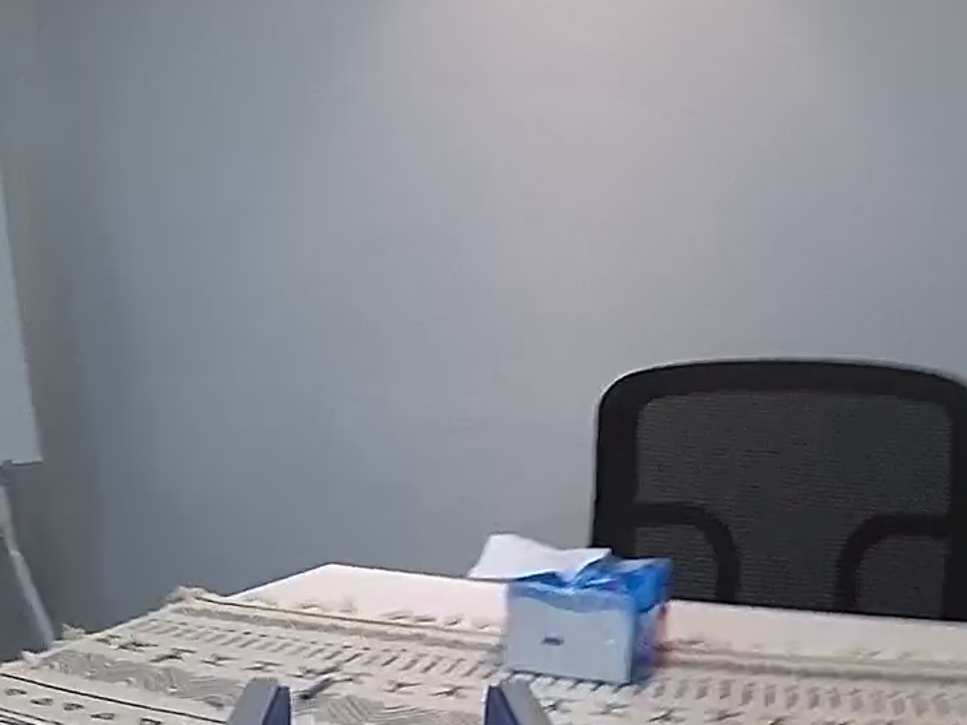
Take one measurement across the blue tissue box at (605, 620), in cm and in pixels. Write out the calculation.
Real size ≈ 11.9 cm
Edges: (505, 613), (660, 625)
Size in pixels = √((660 - 505)² + (625 - 613)²) = 155 px
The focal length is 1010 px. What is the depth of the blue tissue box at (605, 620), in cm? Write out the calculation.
Distance = focal length · real size / size in pixels = 1010 · 11.9 / 155 = 77.5 cm
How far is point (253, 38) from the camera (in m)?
2.037
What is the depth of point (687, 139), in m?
1.626
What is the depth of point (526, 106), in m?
1.761
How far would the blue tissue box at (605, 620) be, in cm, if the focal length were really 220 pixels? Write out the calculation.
Distance = focal length · real size / size in pixels = 220 · 11.9 / 155 = 16.9 cm
